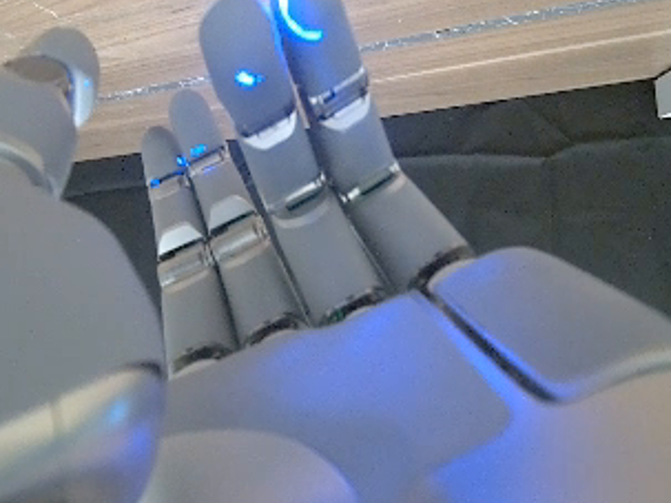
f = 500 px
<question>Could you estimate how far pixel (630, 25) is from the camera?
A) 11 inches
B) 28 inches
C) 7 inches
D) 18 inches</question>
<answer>D</answer>
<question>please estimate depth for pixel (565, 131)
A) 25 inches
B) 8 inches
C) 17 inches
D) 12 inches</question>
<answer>A</answer>
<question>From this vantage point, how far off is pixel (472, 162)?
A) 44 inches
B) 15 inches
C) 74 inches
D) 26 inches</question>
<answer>D</answer>
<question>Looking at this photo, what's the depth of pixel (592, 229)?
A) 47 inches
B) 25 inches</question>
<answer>B</answer>
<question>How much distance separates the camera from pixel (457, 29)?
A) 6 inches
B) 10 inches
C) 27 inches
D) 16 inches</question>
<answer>D</answer>
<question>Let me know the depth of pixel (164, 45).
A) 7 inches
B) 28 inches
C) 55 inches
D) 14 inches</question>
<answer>D</answer>
